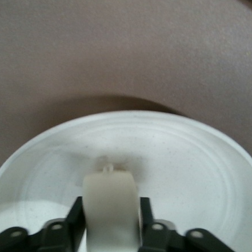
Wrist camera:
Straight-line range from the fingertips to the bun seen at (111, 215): 4 cm.
